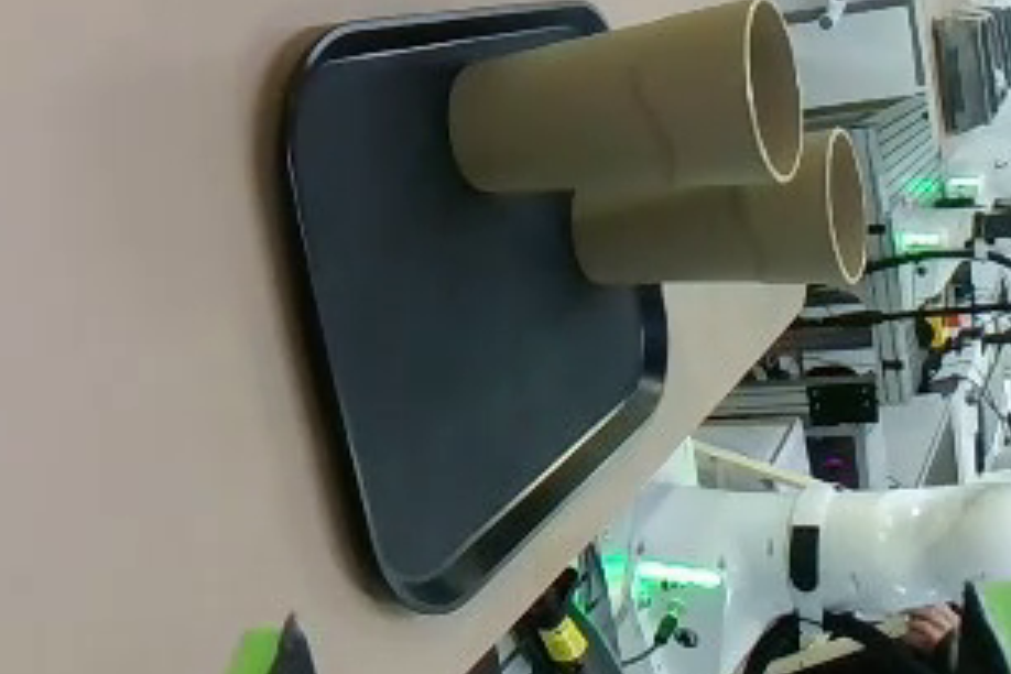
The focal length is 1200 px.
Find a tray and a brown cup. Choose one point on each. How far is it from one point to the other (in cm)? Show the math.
Tray: at (480, 378), depth ≈ 58.3 cm
Brown cup: at (794, 232), depth ≈ 63.0 cm
Offset across the image ≈ 17.4 cm
Depth offset = 63.0 − 58.3 = 4.7 cm
Total distance = √(offset across the image² + depth offset²) = √(17.4² + 4.7²) = 18.0 cm
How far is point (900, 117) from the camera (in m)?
2.955
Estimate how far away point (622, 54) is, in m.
0.535
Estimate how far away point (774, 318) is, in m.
1.055
